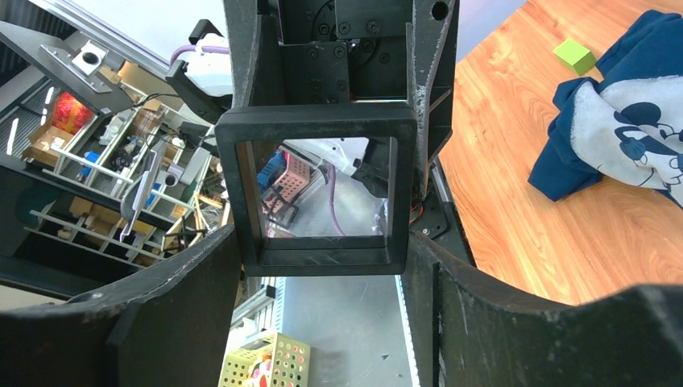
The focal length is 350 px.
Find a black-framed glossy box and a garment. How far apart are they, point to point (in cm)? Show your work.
Black-framed glossy box: pixel (254, 126), depth ~ 11.5 cm
Garment: pixel (615, 131), depth ~ 31.2 cm
Offset across the image ~ 28.3 cm
Depth offset = 31.2 - 11.5 = 19.7 cm
Total distance = sqrt(offset across the image**2 + depth offset**2) = sqrt(28.3**2 + 19.7**2) = 34.5 cm
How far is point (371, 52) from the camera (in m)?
0.188
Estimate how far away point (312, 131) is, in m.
0.116
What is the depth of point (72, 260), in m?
4.078
